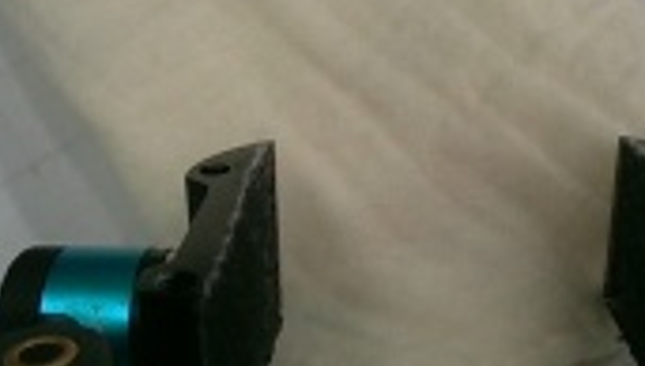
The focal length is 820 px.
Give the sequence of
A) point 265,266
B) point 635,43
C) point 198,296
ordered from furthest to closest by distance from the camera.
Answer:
point 635,43 → point 265,266 → point 198,296

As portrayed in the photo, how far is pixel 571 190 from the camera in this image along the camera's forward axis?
3.94 inches

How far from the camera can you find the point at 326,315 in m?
0.097

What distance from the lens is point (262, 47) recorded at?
0.121m

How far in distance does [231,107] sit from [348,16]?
0.022 metres

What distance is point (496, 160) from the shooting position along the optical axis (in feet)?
0.339

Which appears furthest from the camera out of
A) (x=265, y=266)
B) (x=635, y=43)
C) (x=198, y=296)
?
(x=635, y=43)

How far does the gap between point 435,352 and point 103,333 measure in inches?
1.54

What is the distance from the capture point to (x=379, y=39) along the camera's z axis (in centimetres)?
11.7

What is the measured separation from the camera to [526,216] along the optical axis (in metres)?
0.100

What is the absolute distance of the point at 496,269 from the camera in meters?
0.097

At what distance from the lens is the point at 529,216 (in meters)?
0.100

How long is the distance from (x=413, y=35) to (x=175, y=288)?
2.45 inches

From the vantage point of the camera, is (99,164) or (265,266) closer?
(265,266)

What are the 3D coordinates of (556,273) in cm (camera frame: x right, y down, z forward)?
(2.8, 1.1, 9.6)

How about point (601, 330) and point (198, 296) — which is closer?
point (198, 296)

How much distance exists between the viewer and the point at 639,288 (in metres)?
0.084

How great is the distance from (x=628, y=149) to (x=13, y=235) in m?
0.090

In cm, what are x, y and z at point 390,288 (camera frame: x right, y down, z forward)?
(0.8, 1.3, 9.7)

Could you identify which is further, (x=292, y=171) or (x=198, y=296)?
(x=292, y=171)

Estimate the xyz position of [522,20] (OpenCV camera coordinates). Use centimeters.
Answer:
(2.8, -2.3, 11.3)

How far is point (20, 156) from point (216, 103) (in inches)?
1.53

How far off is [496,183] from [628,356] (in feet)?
0.085
